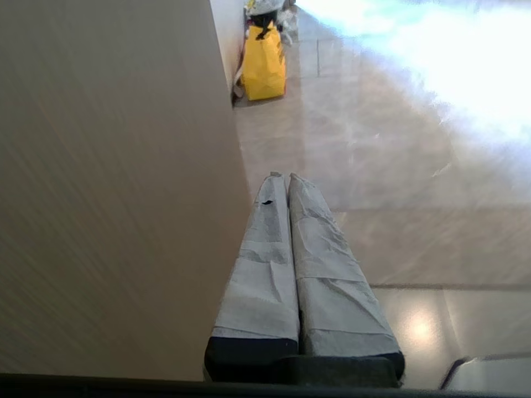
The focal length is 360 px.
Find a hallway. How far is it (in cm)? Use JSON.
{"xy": [437, 122], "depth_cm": 127.6}
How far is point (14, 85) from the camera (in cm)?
16.8
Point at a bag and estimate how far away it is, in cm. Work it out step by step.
Location: (265, 59)
Edge pixels: (259, 27), (266, 98)
Size in the image = sqrt((266 - 259)^2 + (98 - 27)^2) = 71 px
Actual size ≈ 29.6 cm
Depth = focal length * actual size / size in the image = 360 * 29.6 / 71 = 150.1 cm
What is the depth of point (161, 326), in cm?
30.4
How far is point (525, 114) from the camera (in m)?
1.24
